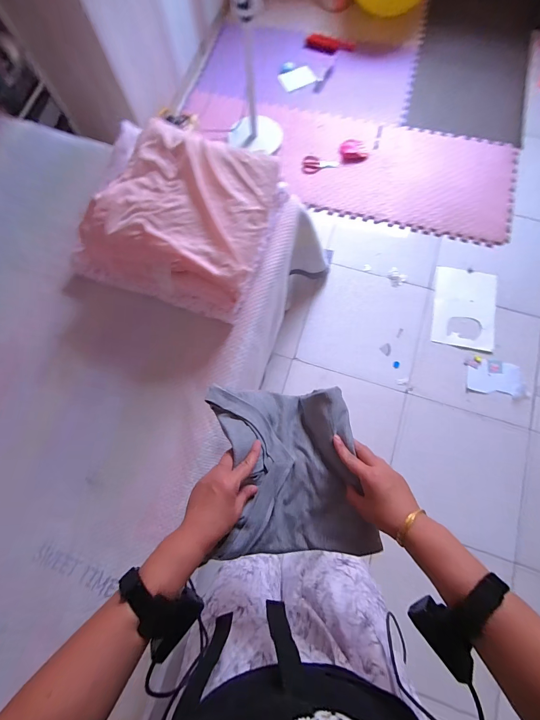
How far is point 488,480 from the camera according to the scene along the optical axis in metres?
1.30

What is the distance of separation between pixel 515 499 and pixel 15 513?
1798 millimetres

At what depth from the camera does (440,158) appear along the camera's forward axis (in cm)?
159.2

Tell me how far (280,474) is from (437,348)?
1.17m

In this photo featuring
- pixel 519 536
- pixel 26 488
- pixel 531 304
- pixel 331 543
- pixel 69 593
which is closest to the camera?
pixel 331 543

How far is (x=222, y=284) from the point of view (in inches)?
29.65

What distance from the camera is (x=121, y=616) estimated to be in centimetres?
32.2

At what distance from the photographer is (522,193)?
1717mm

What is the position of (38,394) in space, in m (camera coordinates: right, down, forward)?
(-0.730, 0.109, 0.949)

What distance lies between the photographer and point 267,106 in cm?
175.4

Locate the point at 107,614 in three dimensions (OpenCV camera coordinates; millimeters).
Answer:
(-174, 272, 322)

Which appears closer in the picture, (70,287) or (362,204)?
(70,287)

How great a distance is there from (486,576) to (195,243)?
2.600 feet

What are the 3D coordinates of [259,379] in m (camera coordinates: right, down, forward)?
(-0.042, 0.079, 1.187)

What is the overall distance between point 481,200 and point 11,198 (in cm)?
203.9

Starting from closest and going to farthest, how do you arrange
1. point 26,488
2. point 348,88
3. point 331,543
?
point 331,543
point 26,488
point 348,88

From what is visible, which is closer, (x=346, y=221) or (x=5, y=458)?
(x=5, y=458)

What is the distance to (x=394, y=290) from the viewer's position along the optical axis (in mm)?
1434

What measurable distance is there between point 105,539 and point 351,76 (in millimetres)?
2624

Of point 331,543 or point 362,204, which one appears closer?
point 331,543

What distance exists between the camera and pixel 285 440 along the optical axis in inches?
21.15

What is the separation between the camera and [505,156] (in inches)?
64.46

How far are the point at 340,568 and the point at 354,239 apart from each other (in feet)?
4.74
